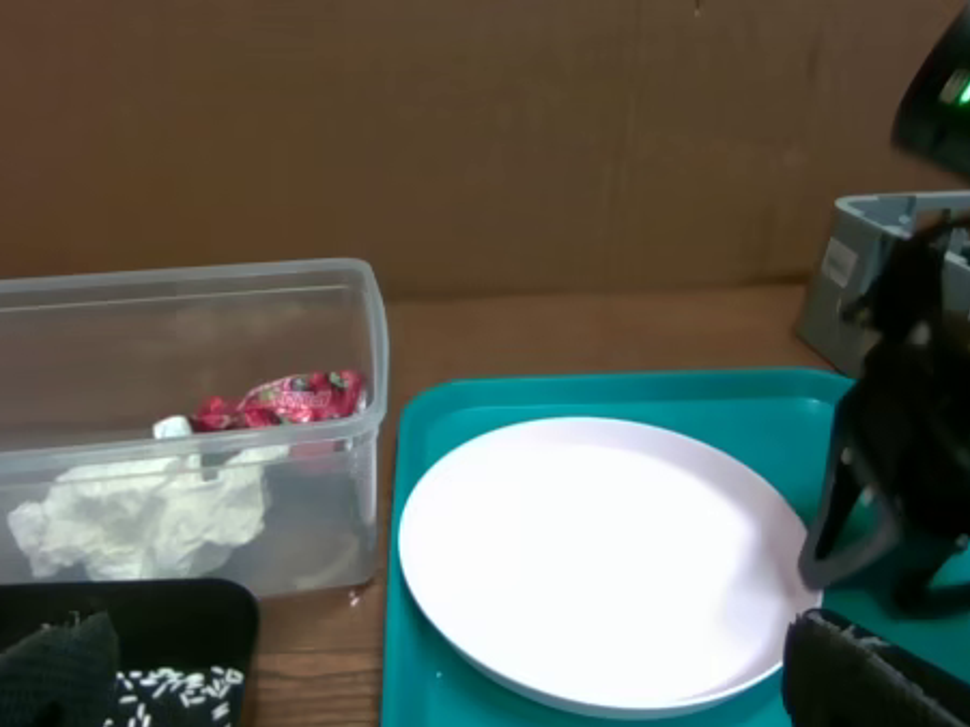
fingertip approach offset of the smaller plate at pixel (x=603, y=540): 20.4 centimeters
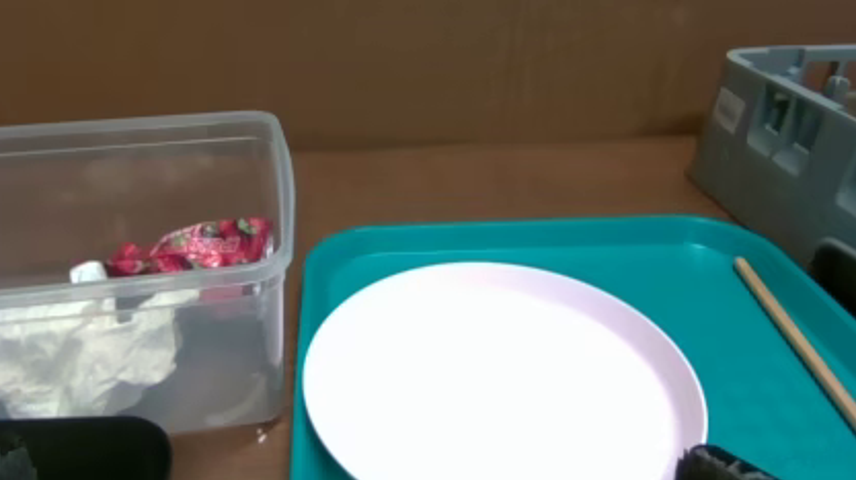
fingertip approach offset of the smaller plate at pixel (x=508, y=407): 18.5 centimeters
